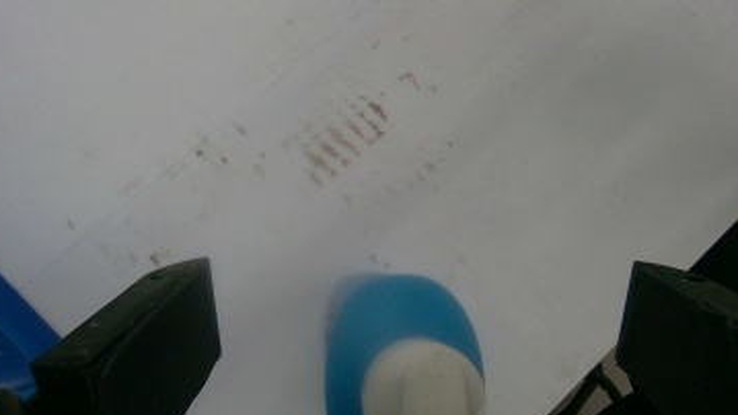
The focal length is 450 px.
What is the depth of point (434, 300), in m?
0.139
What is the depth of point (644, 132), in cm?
33.6
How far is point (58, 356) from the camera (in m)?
0.060
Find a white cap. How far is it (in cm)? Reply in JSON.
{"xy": [424, 399], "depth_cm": 10.7}
